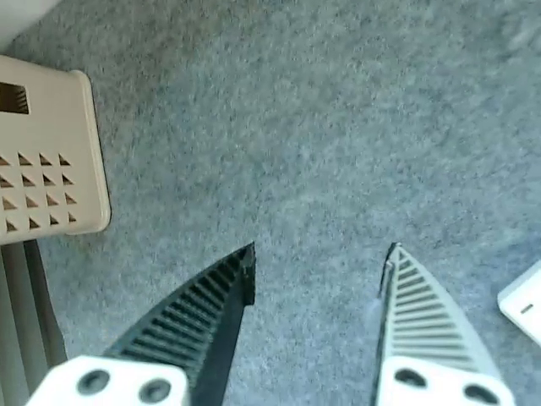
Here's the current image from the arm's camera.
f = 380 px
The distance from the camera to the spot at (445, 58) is 20.3 cm.
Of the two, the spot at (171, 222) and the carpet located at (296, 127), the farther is the spot at (171, 222).
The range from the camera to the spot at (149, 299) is 32.2 cm.
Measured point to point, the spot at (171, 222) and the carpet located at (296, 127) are 12.9 cm apart.
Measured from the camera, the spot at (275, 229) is 25.9 cm away.
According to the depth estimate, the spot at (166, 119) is 29.8 cm from the camera.
